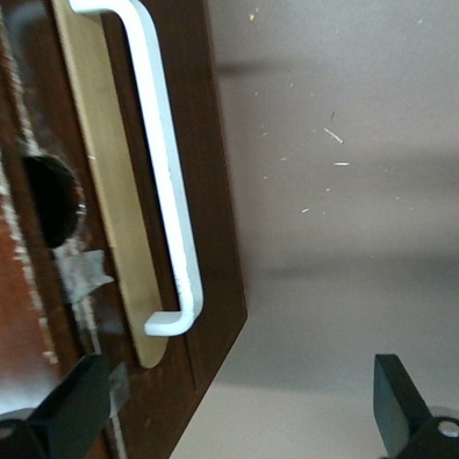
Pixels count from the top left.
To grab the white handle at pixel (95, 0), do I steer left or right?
I'm going with left.

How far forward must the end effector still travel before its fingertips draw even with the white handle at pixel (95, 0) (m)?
Still 0.031 meters.

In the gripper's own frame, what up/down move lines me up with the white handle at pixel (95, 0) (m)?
It's 0.142 meters up in the gripper's frame.

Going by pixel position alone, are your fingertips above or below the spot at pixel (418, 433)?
The fingertips appear above the spot at pixel (418, 433) in the shot.

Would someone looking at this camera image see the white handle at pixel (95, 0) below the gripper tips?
No.

